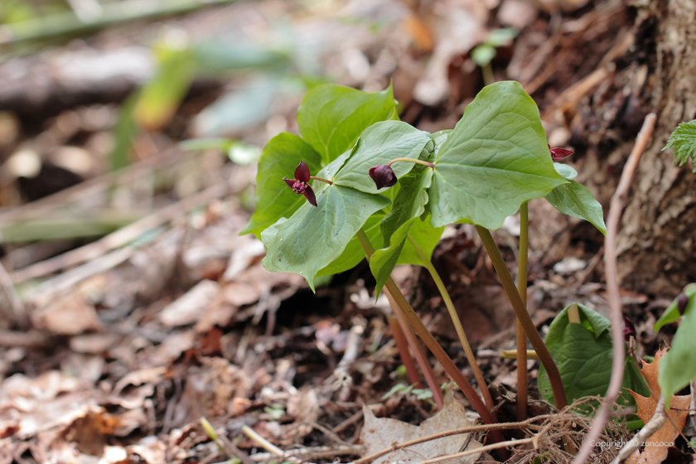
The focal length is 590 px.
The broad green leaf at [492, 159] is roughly 8 centimeters across.
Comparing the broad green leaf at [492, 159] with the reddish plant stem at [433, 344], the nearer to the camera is the broad green leaf.
